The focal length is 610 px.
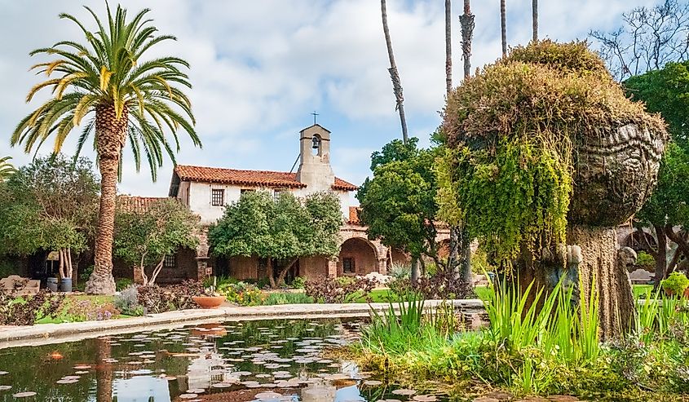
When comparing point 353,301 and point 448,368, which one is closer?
point 448,368

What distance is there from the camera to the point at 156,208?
25953mm

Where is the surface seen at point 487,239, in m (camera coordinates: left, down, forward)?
(-1.43, 0.38, 6.11)

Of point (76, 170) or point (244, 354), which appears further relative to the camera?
point (76, 170)

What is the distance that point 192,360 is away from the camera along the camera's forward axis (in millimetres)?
6453

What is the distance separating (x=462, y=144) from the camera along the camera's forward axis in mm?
6324

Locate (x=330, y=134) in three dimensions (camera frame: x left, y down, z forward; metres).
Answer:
(0.74, -3.56, 32.41)

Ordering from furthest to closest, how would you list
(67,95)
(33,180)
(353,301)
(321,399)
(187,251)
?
(187,251) → (33,180) → (67,95) → (353,301) → (321,399)

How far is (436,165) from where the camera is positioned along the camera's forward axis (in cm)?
669

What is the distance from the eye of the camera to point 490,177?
591 cm

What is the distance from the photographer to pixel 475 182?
19.8ft

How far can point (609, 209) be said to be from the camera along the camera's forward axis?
600cm

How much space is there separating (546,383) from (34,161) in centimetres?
2435

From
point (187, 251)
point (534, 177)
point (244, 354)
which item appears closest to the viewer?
point (534, 177)

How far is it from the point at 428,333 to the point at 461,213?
1.28 m

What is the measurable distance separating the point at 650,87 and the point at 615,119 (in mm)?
18837

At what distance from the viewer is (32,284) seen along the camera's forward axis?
79.2ft

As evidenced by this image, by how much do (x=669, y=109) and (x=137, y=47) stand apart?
19.0 metres

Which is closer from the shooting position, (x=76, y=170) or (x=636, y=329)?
(x=636, y=329)

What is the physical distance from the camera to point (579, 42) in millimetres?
6727

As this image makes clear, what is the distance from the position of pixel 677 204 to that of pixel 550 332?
57.0 feet

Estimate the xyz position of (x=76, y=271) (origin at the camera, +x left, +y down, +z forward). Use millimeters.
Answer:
(12040, 3147, 27328)

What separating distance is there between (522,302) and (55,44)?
1882 centimetres
